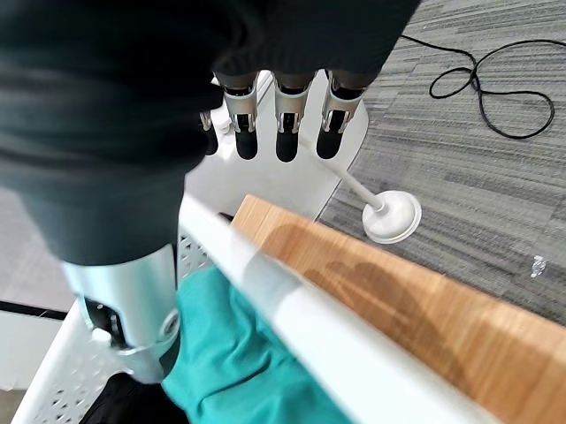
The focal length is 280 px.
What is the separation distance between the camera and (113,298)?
69 millimetres

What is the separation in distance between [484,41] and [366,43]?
0.908 meters

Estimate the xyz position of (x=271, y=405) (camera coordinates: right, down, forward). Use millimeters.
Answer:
(1, 87, 134)

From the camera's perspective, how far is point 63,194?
5.4cm

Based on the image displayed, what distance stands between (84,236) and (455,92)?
2.915ft

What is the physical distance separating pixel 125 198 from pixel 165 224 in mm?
13

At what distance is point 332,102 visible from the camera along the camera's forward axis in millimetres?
136

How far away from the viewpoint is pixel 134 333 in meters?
0.074

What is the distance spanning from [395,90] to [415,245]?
47.6 centimetres

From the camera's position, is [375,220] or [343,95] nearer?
[343,95]

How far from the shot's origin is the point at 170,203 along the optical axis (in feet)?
0.226

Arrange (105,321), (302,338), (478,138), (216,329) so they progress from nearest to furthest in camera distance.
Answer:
(105,321) → (302,338) → (216,329) → (478,138)

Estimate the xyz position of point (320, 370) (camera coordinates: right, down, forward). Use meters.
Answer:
(0.021, 0.058, 0.111)

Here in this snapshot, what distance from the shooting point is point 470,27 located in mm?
736

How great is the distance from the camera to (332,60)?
0.081 meters

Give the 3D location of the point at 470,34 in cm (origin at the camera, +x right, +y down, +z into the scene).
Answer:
(53.0, -49.9, 72.9)

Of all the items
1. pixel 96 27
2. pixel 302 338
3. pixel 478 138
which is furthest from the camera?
pixel 478 138

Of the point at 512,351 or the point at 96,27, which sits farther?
the point at 512,351

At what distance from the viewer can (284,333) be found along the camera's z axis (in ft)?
0.416

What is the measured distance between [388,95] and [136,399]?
3.031 feet

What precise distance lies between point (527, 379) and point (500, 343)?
1.6 centimetres

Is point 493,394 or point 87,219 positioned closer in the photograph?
point 87,219

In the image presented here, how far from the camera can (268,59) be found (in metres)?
0.074
